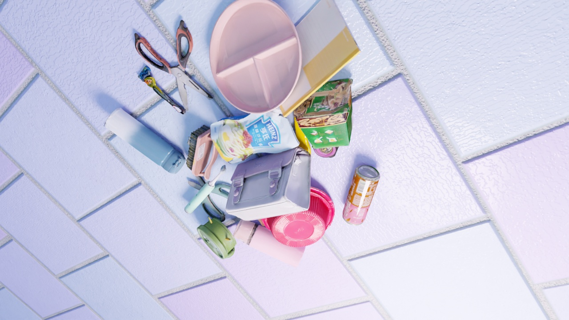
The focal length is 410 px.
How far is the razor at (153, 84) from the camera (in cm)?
99.4
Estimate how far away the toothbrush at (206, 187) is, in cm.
110.1
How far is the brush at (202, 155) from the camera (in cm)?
103.4
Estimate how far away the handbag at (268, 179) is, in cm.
95.2
